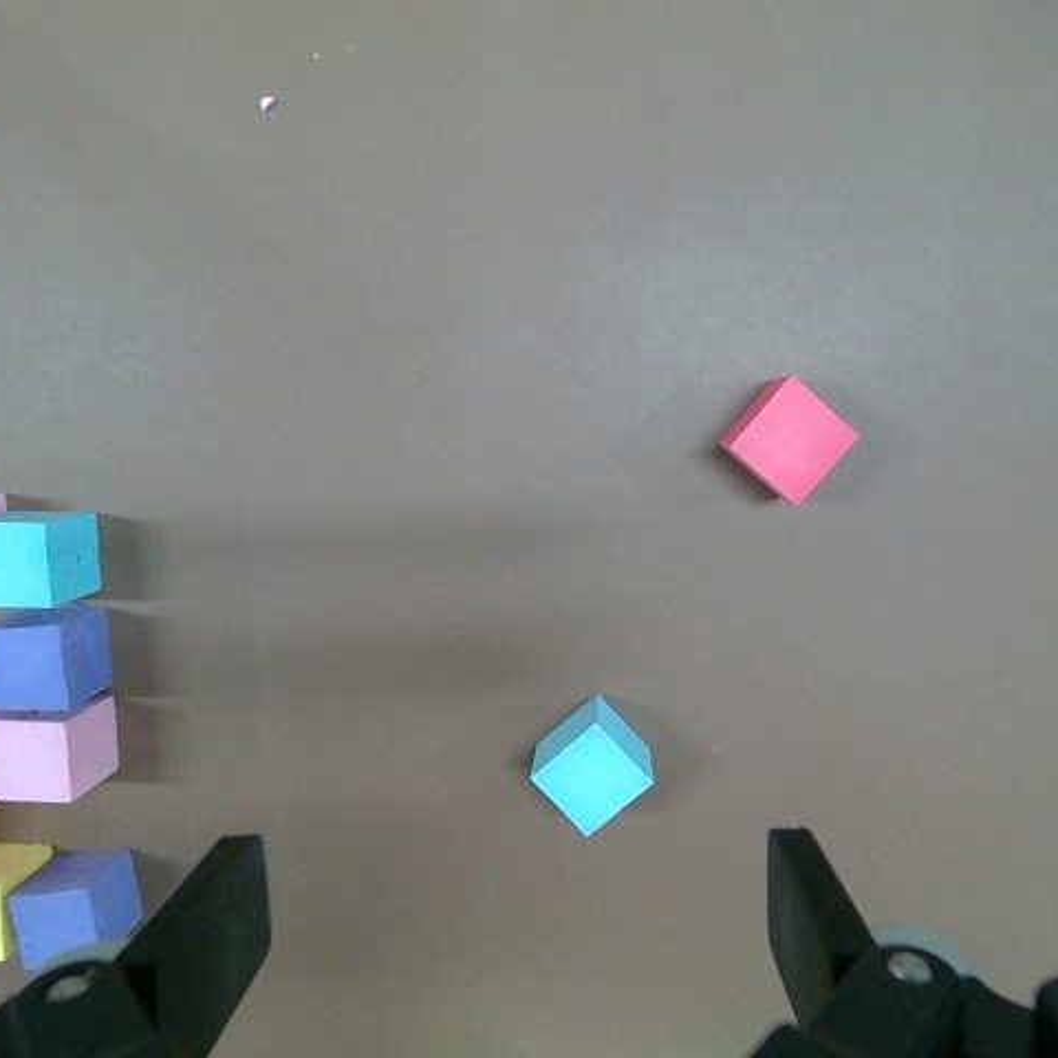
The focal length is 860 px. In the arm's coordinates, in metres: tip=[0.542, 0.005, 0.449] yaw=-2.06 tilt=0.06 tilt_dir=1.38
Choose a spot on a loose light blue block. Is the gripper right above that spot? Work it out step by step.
Loose light blue block: pixel (594, 765)
Where the gripper would land: (590, 531)
Offset right in the image ≈ 0.002 m
Offset up in the image ≈ -0.152 m
Image right, in the arm's axes = (cos(yaw), sin(yaw)) = (cos(-2.06), sin(-2.06)) = (-0.470, -0.883)
Image up, in the arm's axes = (-sin(yaw), cos(yaw)) = (0.883, -0.470)
Move = offset right * image right + offset up * image up = 0.002 * (-0.470, -0.883) + (-0.152) * (0.883, -0.470) = (-0.135, 0.070) m
Goal = tip + move = (0.542, 0.005) + (-0.135, 0.070) = (0.407, 0.075) m
Distance to move = sqrt((-0.135)^2 + 0.070^2) = 0.152 m
Lined up (within 0.02 m)? 0.152 >= 0.02, so no
